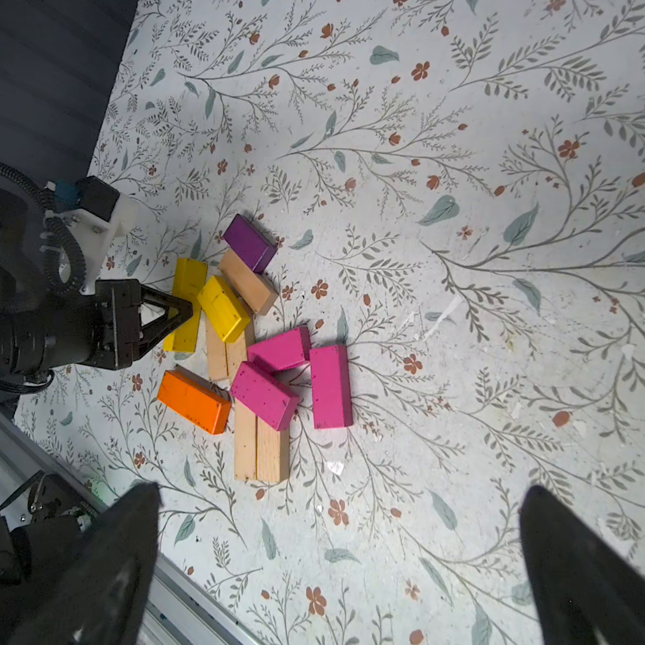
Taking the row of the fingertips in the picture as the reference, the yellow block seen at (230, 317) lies above it.
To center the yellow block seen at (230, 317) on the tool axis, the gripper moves 4.2 inches left and 4.2 inches down.
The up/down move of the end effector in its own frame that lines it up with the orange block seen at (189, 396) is 7.4 inches down.
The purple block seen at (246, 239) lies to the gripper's left.
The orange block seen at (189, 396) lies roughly 13.5 inches from the fingertips.
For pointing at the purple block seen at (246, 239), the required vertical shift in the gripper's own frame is down.
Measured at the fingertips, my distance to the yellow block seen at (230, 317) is 11.7 inches.
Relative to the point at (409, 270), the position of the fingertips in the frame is lower.
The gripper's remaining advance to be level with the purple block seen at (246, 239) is 12.3 inches.
